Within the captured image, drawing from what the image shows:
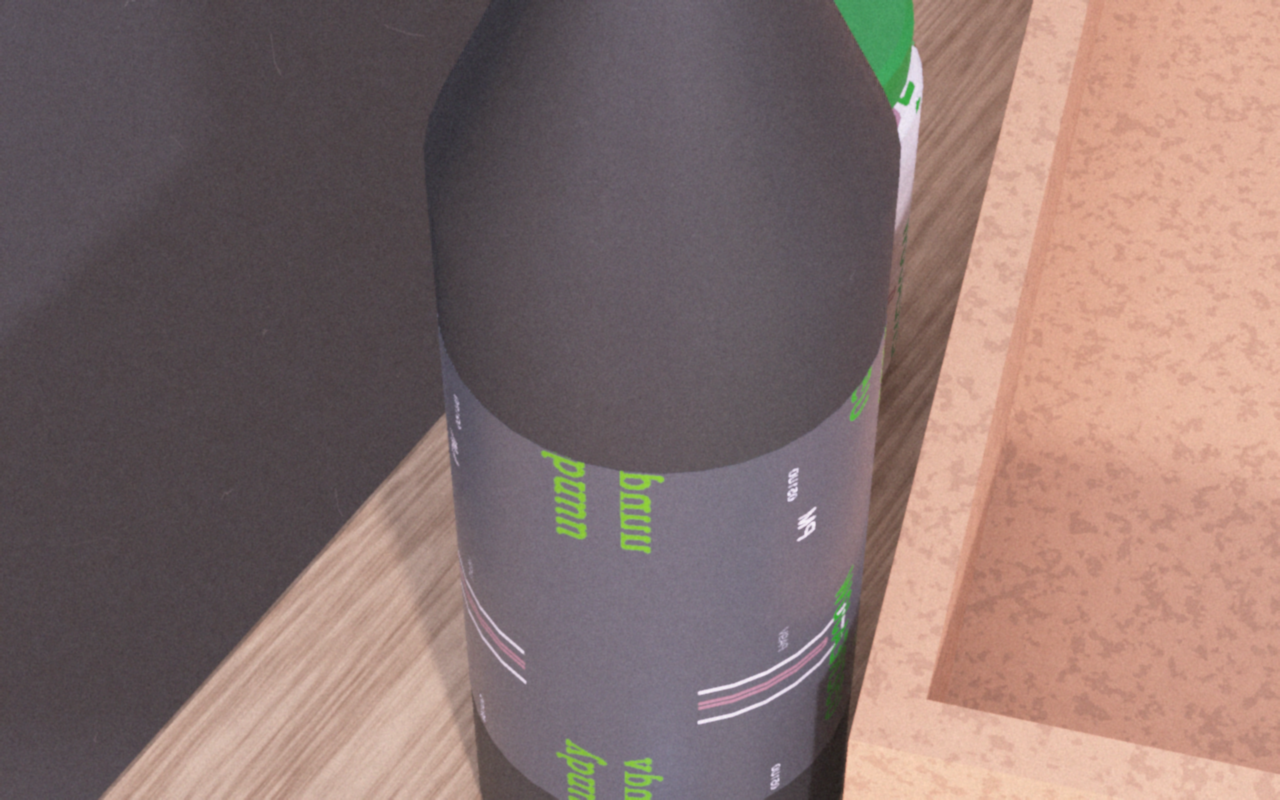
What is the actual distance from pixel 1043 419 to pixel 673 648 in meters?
0.18

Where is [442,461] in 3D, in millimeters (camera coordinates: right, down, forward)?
(-44, 14, 663)

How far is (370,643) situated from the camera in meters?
0.63

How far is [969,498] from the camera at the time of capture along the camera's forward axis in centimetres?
56.0

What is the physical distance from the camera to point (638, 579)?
49.6 cm

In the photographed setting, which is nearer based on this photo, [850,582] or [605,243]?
[605,243]

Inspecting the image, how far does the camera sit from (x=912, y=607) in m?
0.54

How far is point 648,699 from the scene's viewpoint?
52.5 centimetres

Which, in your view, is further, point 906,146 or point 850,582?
point 906,146

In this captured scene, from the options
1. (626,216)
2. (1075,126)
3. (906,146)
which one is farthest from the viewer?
(1075,126)

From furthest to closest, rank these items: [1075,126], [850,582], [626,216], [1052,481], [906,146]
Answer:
1. [1075,126]
2. [1052,481]
3. [906,146]
4. [850,582]
5. [626,216]

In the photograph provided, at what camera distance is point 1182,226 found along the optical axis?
699mm

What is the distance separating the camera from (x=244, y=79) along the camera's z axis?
0.91 m

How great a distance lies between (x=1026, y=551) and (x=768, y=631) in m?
0.14

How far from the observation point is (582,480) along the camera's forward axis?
1.567 ft

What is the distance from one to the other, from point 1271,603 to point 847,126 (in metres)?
0.23

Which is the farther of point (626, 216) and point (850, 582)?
point (850, 582)

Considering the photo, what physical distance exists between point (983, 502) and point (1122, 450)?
0.06 meters

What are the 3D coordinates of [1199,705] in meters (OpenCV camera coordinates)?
(0.117, 0.064, 0.616)

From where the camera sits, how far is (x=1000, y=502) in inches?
25.55

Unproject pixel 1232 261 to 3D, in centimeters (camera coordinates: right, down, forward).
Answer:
(13.9, -3.3, 69.3)

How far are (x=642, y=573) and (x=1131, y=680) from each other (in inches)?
6.49

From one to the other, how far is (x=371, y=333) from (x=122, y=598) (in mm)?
139
